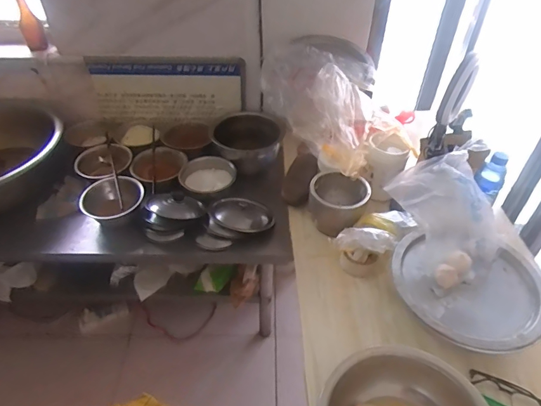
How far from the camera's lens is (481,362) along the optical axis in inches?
30.20

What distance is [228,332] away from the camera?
1.608 metres

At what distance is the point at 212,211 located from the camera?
3.982ft

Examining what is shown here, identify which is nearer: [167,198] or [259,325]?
[167,198]

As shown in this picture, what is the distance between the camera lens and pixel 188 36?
50.55 inches

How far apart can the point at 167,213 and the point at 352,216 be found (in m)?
0.552

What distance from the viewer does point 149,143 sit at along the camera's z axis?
1.404 metres

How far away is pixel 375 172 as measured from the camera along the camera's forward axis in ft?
3.496

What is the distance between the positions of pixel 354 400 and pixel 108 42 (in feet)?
4.048

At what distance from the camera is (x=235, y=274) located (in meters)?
1.390

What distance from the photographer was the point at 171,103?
146.6cm

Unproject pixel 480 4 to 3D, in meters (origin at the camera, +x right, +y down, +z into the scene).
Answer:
(0.755, -0.713, 1.434)

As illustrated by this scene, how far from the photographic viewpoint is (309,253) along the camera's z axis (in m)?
0.962

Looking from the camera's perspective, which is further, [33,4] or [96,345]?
[96,345]

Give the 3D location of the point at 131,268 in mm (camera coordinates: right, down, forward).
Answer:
(-500, 238, 1420)

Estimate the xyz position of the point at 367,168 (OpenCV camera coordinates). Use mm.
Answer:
(263, -92, 1069)

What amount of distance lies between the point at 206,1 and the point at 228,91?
0.316 meters

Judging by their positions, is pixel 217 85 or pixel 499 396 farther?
pixel 217 85

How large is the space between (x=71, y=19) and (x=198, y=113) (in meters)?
0.491

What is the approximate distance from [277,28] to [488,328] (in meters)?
1.066

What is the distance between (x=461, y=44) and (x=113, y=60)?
1243 mm

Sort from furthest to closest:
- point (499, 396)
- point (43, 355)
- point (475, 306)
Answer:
point (43, 355) > point (475, 306) > point (499, 396)

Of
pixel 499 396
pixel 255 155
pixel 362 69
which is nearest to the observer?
pixel 499 396
